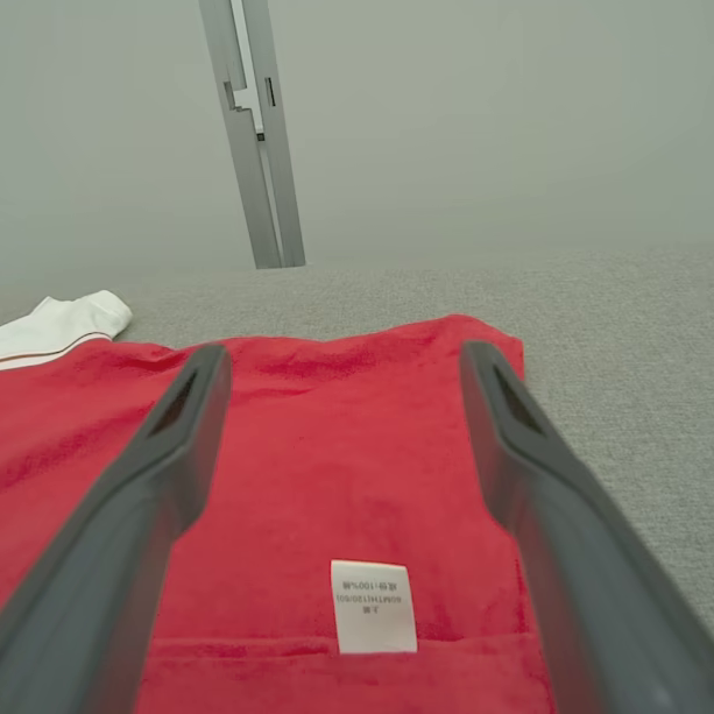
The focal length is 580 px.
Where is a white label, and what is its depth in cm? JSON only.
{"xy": [373, 616], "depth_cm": 18.9}
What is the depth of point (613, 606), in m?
0.06
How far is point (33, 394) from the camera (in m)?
0.35
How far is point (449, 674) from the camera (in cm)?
18.1
